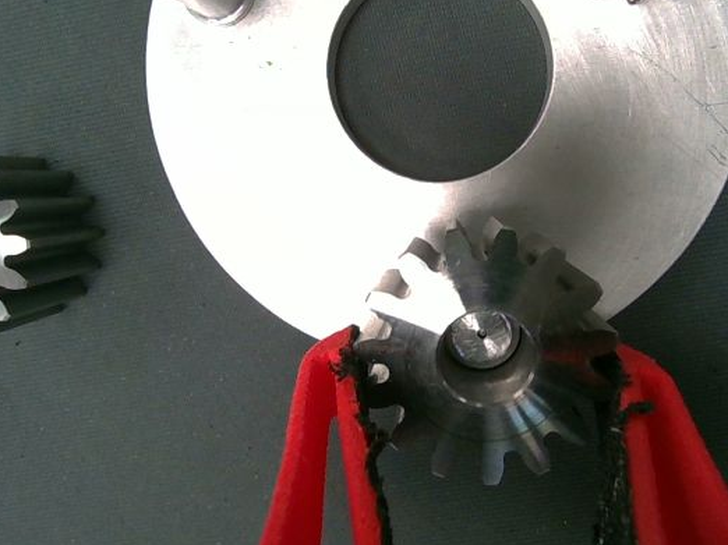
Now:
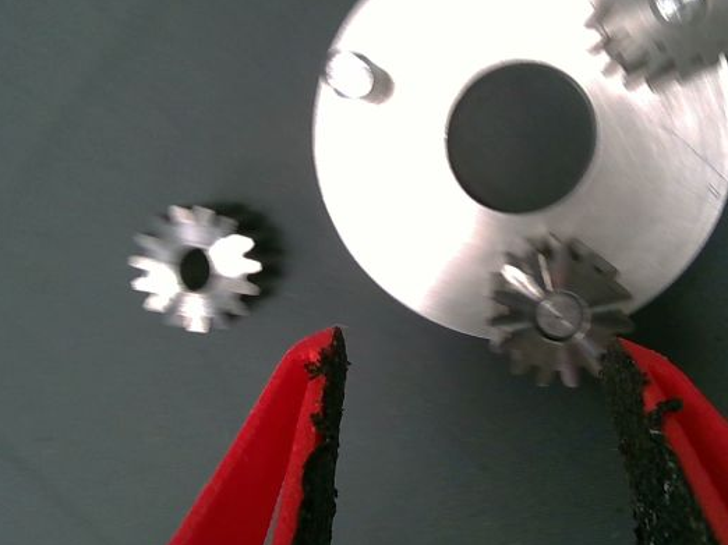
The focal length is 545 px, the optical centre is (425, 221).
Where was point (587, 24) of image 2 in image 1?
out of view
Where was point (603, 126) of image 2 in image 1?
[559, 53]
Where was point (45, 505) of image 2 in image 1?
out of view
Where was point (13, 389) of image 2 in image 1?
out of view
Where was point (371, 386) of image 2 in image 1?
[229, 427]
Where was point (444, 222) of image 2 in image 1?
[329, 192]
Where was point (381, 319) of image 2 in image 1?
[242, 332]
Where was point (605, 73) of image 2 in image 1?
out of view
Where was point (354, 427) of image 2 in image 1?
[205, 484]
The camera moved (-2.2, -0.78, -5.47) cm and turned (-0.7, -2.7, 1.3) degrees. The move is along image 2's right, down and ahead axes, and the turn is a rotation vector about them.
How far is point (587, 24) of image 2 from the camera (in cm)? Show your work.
Same point in image 1: out of view, so can't triangulate
Estimated depth ≈ 16.3 cm
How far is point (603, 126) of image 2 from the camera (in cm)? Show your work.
Same point in image 1: (559, 53)
Lens distortion: small
Corrected for the turn = (559, 53) rotated by (0.7, 2.7, -1.3) degrees = (583, 40)
Shift in y = 40 - 126 = -86 px
Pixels from centre = 40 - 221 = -181 px
Depth = (focal length · move down - pixels from centre · move ahead) / shift = (545 · (-0.78) - (-181) · (-5.47)) / (-86) = (-425.1 - 990.07) / (-86) = -1415.17 / (-86) = 16.5 cm
